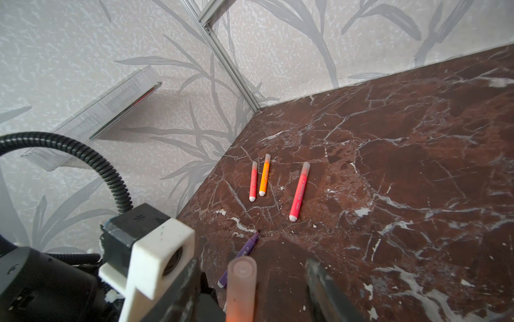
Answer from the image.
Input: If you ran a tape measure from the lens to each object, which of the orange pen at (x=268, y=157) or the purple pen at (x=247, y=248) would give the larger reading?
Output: the orange pen
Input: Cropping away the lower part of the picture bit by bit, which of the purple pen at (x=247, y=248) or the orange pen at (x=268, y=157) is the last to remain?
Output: the orange pen
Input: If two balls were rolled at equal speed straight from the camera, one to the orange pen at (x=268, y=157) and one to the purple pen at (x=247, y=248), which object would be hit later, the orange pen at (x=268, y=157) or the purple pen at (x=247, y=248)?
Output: the orange pen
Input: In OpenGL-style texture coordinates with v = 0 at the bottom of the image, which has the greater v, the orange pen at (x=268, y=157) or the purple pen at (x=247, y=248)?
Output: the orange pen
